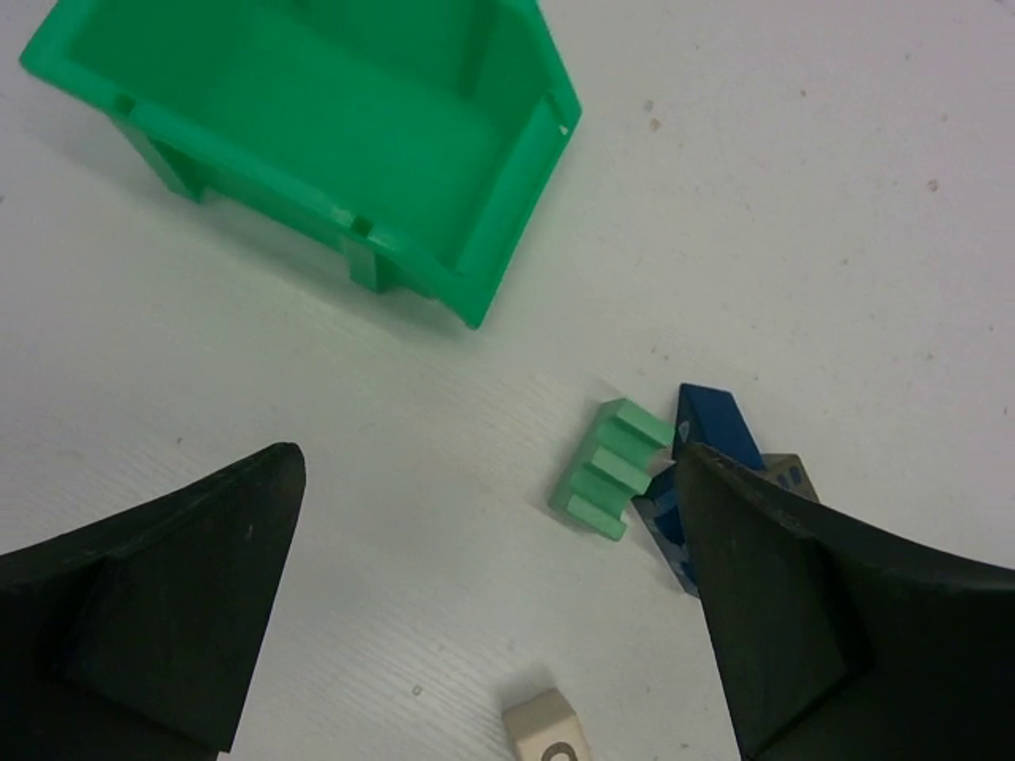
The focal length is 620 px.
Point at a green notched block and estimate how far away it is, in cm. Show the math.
Pixel: (608, 471)
Opposite edges: (583, 522), (644, 411)
Span in the image = sqrt((644 - 583)^2 + (522 - 411)^2) = 127 px
Actual span ≈ 5.8 cm
Distance = focal length * actual span / span in the image = 620 * 5.8 / 127 = 28.3 cm
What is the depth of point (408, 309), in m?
0.299
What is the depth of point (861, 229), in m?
0.359
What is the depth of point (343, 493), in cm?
28.4
